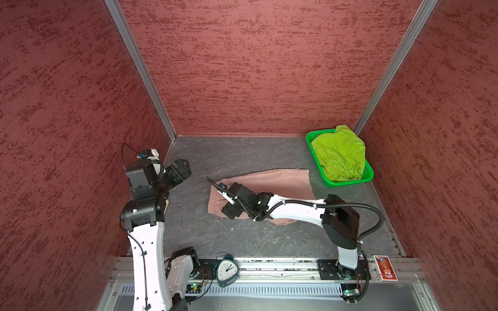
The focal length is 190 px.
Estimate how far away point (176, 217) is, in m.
0.894
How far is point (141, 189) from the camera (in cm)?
46.8
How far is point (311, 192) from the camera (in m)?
0.983
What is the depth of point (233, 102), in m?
1.071
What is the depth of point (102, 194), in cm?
69.4
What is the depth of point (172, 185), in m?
0.594
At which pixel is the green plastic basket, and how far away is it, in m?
(311, 136), 1.130 m
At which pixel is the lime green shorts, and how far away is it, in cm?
(338, 153), 108.8 cm
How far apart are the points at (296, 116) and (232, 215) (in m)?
0.701
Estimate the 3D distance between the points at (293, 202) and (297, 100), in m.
0.683
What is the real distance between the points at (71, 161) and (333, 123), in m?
1.244
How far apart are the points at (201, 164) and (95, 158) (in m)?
0.506
